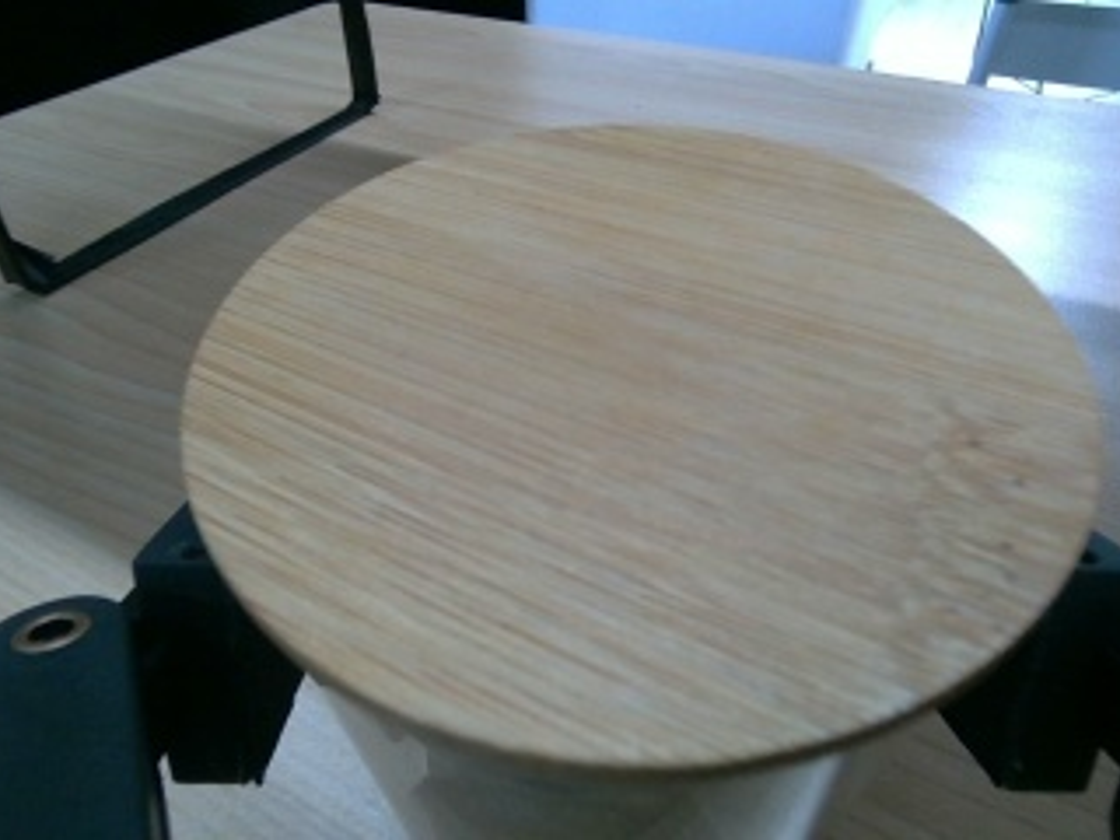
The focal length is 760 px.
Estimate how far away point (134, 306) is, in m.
0.258
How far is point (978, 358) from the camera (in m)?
0.076
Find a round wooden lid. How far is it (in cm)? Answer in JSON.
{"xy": [642, 435], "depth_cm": 7.1}
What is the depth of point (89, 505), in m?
0.190
